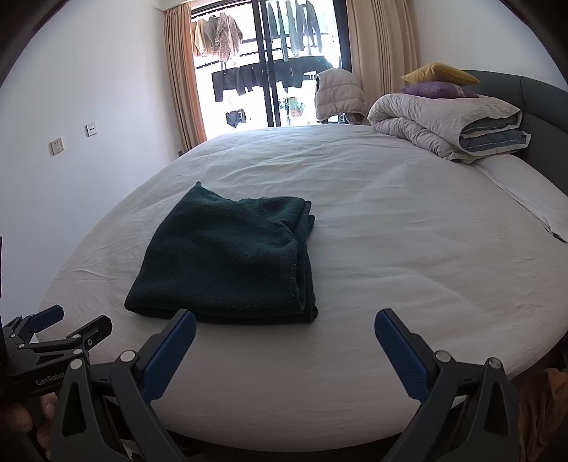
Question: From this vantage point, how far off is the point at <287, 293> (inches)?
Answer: 8.1

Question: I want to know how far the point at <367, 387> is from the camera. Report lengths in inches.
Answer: 6.2

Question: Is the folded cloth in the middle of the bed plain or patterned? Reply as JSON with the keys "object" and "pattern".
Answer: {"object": "folded cloth", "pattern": "plain"}

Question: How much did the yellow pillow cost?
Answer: I can't tell the pillow's price from a photo.

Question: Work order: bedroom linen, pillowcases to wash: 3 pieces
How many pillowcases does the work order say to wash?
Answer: The work order says to wash 3 pieces.

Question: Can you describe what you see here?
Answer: A folded dark green cloth lies on a bed with a white sheet, with my black and blue gripper fingers in front and clothes hanging beyond a glass door at the back.

